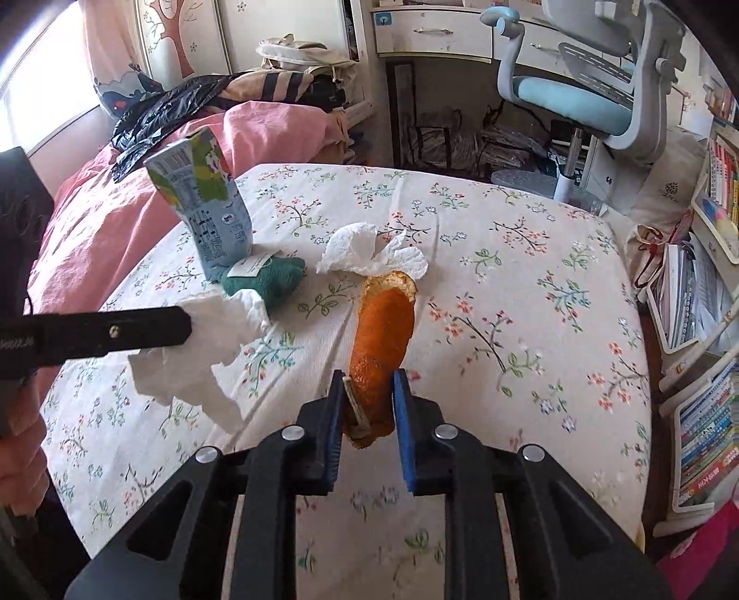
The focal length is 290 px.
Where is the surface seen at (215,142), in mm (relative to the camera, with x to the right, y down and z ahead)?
(-111, -121, 156)

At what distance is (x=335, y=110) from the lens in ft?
2.117

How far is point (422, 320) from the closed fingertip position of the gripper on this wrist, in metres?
0.065

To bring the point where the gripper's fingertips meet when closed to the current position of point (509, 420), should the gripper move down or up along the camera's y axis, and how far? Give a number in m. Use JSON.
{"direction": "down", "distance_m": 0.021}

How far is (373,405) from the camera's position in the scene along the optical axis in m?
0.109

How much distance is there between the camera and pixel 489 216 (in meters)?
0.238

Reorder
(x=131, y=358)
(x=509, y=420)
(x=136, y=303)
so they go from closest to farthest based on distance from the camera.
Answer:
(x=131, y=358) < (x=509, y=420) < (x=136, y=303)

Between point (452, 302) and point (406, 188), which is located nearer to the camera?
point (452, 302)

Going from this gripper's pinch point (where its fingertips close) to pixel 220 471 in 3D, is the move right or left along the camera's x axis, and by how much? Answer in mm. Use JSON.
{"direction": "left", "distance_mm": 42}

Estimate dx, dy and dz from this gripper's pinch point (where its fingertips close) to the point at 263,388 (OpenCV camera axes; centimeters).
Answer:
(-6.4, 1.0, 2.8)

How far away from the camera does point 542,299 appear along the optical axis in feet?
0.571

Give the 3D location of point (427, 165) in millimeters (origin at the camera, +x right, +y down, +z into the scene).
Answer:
(271, -677, 1189)

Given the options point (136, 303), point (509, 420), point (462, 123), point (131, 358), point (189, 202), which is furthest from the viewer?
point (462, 123)

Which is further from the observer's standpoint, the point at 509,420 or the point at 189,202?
the point at 189,202

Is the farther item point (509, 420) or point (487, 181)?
point (487, 181)

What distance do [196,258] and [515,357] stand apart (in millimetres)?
290

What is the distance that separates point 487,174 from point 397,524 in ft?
4.399

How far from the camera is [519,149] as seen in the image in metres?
0.999

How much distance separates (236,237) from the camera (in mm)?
201

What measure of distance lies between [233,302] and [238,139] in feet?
1.414

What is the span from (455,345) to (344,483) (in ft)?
0.324

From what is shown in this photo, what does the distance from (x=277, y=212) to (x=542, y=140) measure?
1399 mm

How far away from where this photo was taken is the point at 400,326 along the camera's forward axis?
13.2cm

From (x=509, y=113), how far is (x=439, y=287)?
4.518ft

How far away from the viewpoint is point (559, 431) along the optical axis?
11.8 centimetres

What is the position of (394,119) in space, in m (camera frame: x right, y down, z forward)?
(0.105, -0.815, 1.014)

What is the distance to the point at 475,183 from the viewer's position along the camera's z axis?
275 mm
